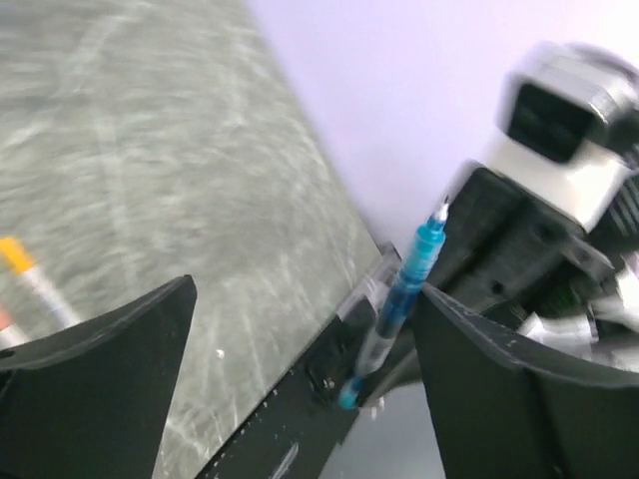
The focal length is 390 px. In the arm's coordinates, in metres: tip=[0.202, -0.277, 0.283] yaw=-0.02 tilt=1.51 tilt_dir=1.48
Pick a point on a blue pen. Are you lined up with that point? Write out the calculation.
Blue pen: pixel (429, 239)
Where the gripper would land if it went straight down: (48, 391)
Error right in the picture ~ -0.011 m, after correcting for the viewing angle (in raw pixels, the point is right of the landing spot)
Error up in the picture ~ -0.008 m, after correcting for the viewing angle (in raw pixels, the point is above the landing spot)
Picture right, in the arm's axes = (cos(yaw), sin(yaw)) = (cos(-0.02), sin(-0.02)) = (1.000, -0.020)
Picture up, in the arm's axes = (-sin(yaw), cos(yaw)) = (0.020, 1.000)
Move = error right * picture right + error up * picture up = -0.011 * (1.000, -0.020) + (-0.008) * (0.020, 1.000) = (-0.011, -0.008) m
New position = tip + move = (0.202, -0.277) + (-0.011, -0.008) = (0.191, -0.285) m
Distance to move = sqrt((-0.011)**2 + (-0.008)**2) = 0.014 m
Lined up (within 0.02 m)? 0.014 < 0.02, so yes
